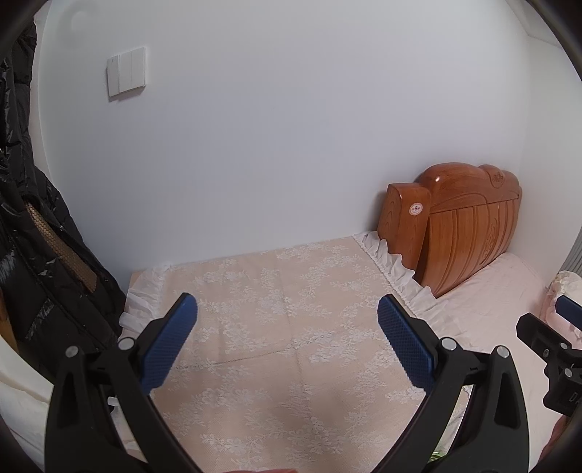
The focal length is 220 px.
I want to know how far pixel <162, 403> is from the camera. (Unit: centimetres)
26.9
I want to know how far pixel <246, 319> is from the camera. (Unit: centimetres)
44.4
I want to know how far pixel <219, 366> is from the camera. (Unit: centimetres)
35.1
I want to know how far pixel <130, 94> is from the camera. (Unit: centimetres)
29.3
